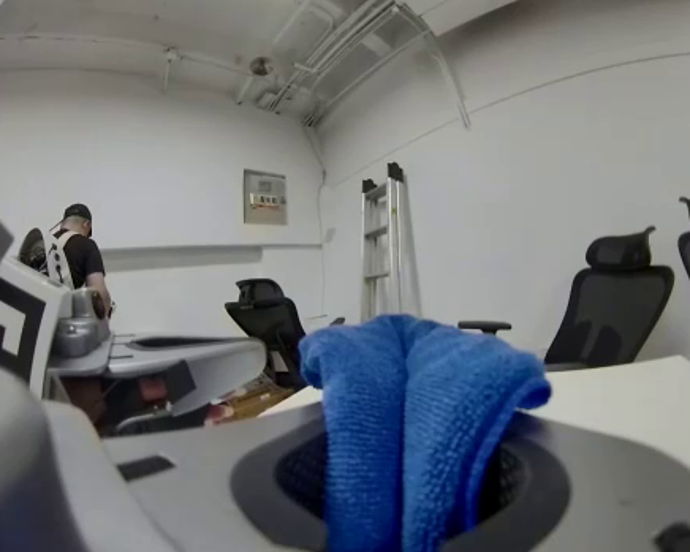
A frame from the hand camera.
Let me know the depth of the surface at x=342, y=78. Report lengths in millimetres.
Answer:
2316 mm.
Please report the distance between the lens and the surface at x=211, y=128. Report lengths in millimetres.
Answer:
2170 mm.
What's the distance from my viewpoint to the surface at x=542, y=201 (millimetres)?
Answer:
1118 mm.
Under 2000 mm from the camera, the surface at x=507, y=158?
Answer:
Yep.
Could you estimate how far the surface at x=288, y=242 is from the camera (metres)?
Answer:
2.645 m.
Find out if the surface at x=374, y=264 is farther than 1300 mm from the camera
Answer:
Yep.
